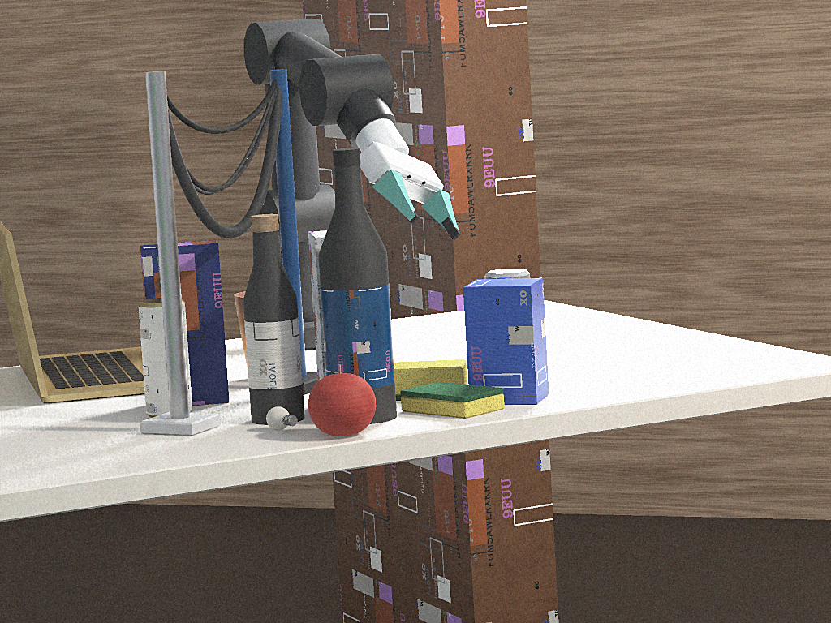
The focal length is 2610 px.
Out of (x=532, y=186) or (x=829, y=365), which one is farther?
(x=532, y=186)

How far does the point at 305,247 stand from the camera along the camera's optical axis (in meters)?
3.442

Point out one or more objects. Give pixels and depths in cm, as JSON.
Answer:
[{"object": "box", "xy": [507, 337], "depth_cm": 293.0}, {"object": "bulb", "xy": [280, 418], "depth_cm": 285.3}]

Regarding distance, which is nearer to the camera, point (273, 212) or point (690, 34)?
point (273, 212)

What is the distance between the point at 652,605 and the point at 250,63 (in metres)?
2.496

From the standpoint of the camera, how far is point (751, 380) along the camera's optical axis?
3.007 metres

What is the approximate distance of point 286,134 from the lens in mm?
3083

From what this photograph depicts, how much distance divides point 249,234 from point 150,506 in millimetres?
796

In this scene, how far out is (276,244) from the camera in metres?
2.897

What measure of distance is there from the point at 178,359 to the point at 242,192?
12.817ft

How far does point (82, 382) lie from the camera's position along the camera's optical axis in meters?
3.200

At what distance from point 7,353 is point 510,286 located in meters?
4.341

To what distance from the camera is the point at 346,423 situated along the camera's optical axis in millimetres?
2780

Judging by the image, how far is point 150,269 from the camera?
3.031m

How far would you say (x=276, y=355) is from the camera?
113.90 inches

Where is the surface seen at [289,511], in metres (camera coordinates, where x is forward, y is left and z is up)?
(6.803, 0.329, -0.521)

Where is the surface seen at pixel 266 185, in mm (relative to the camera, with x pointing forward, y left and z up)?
(3049, 174, 147)

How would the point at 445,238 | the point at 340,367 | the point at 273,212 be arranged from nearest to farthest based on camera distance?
the point at 340,367 < the point at 273,212 < the point at 445,238
